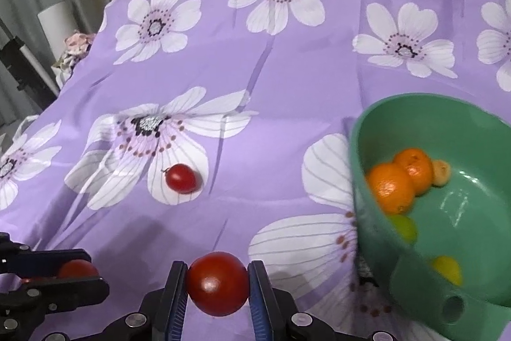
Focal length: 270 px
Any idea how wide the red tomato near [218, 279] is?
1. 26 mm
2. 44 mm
1
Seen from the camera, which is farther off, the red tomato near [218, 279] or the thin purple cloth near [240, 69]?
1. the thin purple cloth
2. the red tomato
1
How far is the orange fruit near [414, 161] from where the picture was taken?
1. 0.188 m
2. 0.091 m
1
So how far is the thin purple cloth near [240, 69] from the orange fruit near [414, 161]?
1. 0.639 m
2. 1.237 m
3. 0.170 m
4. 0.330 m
4
